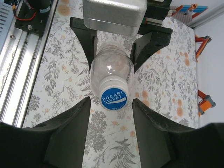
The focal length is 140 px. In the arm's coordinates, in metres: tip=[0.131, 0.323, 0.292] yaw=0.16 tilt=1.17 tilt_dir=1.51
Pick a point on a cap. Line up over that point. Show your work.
Cap: at (113, 97)
Where the gripper would land: (111, 101)
Gap right in the image ≈ -0.006 m
Gap up in the image ≈ 0.001 m
Image right, in the arm's axes = (cos(yaw), sin(yaw)) = (cos(0.16), sin(0.16)) = (0.987, 0.159)
Image up, in the arm's axes = (-sin(yaw), cos(yaw)) = (-0.159, 0.987)
Move = gap right × image right + gap up × image up = -0.006 × (0.987, 0.159) + 0.001 × (-0.159, 0.987) = (-0.006, 0.000) m
New position = tip + move = (0.131, 0.323) + (-0.006, 0.000) = (0.125, 0.323) m
Length of the move = √((-0.006)² + 0.000²) = 0.006 m
Lined up already (within 0.02 m)? 0.006 < 0.02, so yes
